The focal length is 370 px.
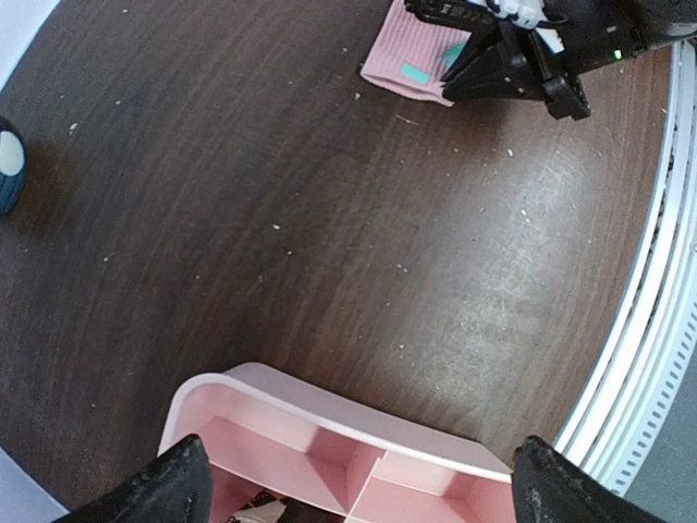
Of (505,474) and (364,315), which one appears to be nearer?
(505,474)

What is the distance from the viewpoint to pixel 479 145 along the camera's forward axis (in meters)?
0.27

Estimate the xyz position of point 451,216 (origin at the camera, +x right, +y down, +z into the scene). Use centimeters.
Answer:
(7.0, -4.3, 26.9)

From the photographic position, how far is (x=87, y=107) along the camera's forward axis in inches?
10.32

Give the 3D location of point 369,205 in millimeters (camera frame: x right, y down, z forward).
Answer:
(8, -50, 267)

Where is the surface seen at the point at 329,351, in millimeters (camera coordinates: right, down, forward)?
(-21, 57, 263)

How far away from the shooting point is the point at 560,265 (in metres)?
0.27

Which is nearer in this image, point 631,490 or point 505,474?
point 505,474

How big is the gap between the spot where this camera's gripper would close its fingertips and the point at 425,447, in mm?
115

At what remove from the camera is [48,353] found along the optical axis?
0.25 meters

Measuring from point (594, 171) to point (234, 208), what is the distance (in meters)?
0.31

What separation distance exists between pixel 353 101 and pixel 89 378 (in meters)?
0.33

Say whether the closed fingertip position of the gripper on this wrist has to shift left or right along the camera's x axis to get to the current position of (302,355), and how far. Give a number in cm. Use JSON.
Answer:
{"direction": "left", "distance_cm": 4.2}

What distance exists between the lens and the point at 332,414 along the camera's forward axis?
0.19m

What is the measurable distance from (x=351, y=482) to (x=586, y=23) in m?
0.33

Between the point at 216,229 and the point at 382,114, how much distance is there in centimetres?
15.6

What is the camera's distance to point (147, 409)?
0.839 feet

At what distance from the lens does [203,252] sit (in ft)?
0.86

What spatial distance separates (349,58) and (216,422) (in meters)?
0.31

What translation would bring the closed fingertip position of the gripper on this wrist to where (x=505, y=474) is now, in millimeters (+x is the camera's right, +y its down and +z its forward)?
(85, 65, 87)

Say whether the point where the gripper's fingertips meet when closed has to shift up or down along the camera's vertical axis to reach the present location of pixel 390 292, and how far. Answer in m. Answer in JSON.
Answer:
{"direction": "up", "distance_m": 0.039}

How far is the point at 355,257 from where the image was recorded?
26.6 cm

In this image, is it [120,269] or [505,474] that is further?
[120,269]

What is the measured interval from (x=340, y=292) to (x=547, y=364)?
0.587 ft

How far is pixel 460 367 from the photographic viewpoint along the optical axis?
0.27m
